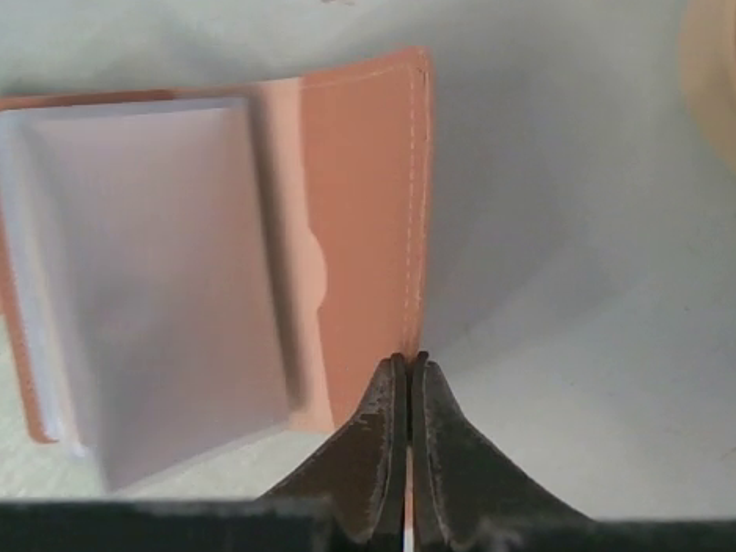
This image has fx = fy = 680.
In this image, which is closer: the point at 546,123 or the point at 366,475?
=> The point at 366,475.
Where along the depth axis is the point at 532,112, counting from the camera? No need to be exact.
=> 19 cm.
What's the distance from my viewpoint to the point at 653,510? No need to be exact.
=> 21 cm.
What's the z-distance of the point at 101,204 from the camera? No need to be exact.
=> 17 cm.
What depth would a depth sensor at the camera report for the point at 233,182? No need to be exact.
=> 18 cm.
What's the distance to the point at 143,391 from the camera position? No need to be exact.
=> 18 cm.
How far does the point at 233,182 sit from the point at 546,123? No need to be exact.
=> 9 cm.
